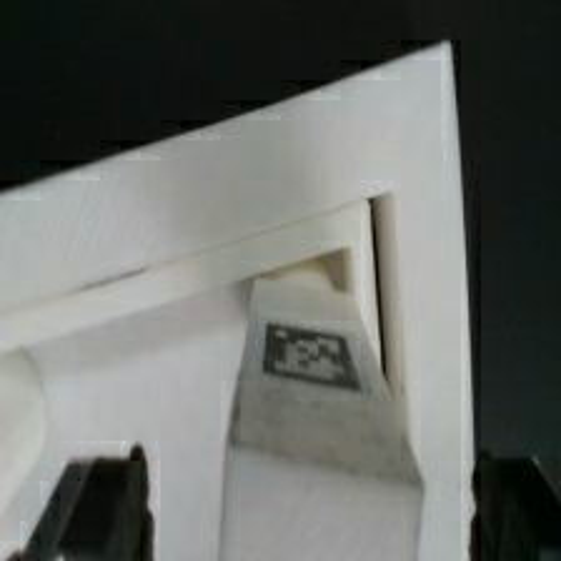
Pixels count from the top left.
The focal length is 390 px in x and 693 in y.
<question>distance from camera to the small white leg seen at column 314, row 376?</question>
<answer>0.08 m</answer>
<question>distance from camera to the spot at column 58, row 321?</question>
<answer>0.13 m</answer>
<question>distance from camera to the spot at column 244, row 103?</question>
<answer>0.14 m</answer>
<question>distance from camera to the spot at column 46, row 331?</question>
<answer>0.13 m</answer>
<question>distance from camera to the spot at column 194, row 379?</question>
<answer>0.15 m</answer>
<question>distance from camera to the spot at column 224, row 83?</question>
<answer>0.14 m</answer>
